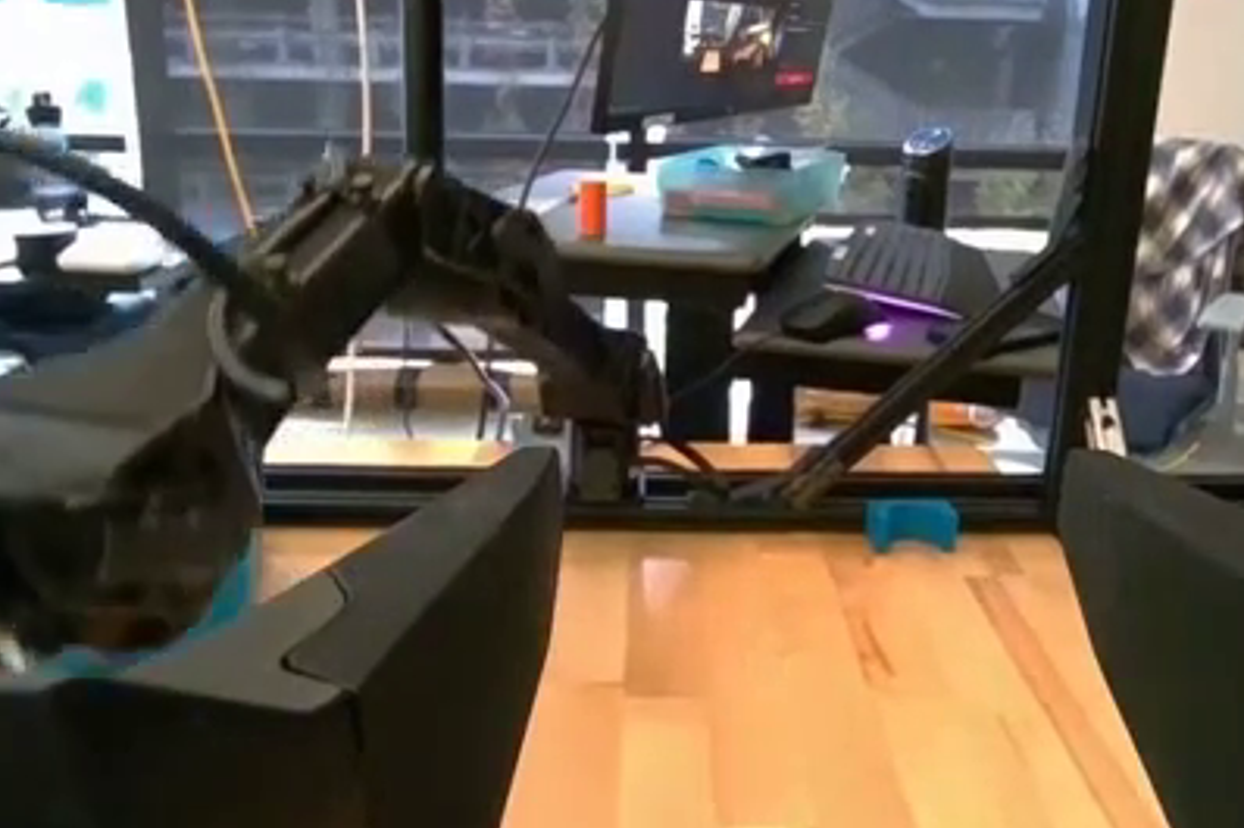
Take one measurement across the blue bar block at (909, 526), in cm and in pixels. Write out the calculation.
Actual span ≈ 6.8 cm
Opposite edges: (867, 526), (958, 526)
Span in the image = 958 − 867 = 91 px
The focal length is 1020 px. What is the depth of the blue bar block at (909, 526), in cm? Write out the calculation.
Distance from the camera = focal length × actual span ÷ span in the image = 1020 × 6.8 ÷ 91 = 76.2 cm
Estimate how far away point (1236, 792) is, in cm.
7.7
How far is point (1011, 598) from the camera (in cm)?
68.4
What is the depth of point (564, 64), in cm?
316.2
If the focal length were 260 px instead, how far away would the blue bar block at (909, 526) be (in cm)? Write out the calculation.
Distance from the camera = focal length × actual span ÷ span in the image = 260 × 6.8 ÷ 91 = 19.4 cm
